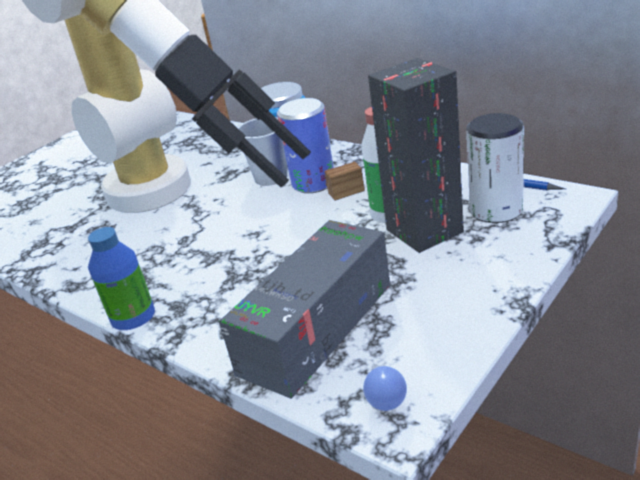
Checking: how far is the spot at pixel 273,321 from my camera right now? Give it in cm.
64.5
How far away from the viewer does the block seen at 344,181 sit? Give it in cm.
95.6
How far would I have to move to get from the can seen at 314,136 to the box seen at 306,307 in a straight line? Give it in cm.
35.7
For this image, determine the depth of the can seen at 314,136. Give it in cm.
94.7
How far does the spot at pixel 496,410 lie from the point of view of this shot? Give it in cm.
166.0
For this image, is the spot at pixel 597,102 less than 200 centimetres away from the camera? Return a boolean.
True
